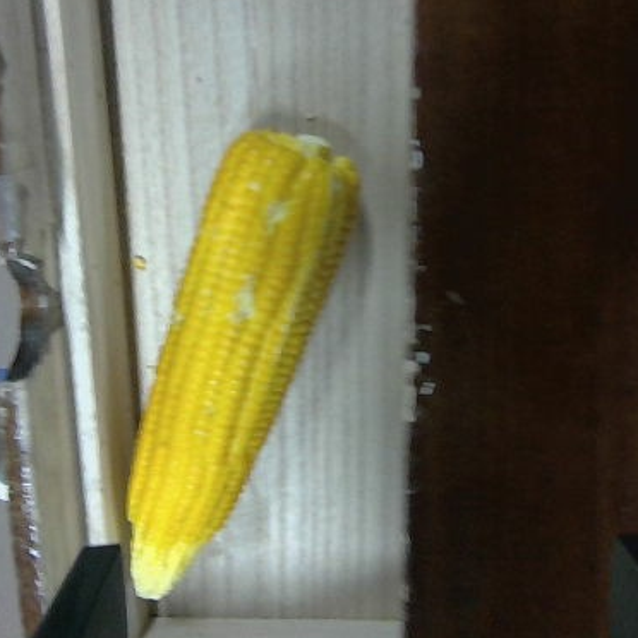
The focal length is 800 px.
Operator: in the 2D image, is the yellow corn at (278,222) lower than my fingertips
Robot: No.
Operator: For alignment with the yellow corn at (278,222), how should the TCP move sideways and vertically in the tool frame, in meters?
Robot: Adjust 0.02 m left and 0.06 m up.
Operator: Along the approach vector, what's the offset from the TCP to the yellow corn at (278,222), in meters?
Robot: Still 0.10 m.
